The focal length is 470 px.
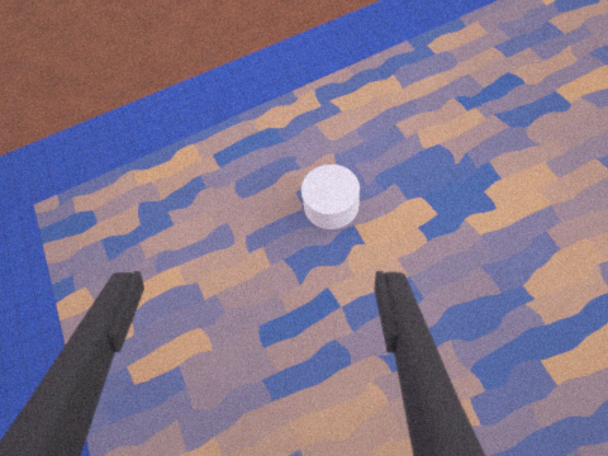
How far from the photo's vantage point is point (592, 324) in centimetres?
20.8

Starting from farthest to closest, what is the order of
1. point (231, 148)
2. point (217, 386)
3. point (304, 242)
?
point (231, 148), point (304, 242), point (217, 386)

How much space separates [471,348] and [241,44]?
4.653 ft

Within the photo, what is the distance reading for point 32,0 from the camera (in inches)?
65.08

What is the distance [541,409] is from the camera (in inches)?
7.65

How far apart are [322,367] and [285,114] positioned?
14.6 cm

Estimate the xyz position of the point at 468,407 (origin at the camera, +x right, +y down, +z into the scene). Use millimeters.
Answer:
(68, 74, 197)

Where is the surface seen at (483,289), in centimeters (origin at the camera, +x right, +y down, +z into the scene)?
(8.2, 2.8, 21.9)

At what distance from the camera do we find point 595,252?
0.729 feet

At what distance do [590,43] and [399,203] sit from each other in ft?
0.509

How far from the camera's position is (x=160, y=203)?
255 millimetres

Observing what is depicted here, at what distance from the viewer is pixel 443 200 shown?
0.791ft

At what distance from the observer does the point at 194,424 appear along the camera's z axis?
20.2 centimetres

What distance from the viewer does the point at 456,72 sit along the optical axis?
27.8 centimetres

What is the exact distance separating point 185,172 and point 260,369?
0.118m

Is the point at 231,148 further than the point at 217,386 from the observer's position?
Yes

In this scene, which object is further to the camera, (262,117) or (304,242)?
(262,117)
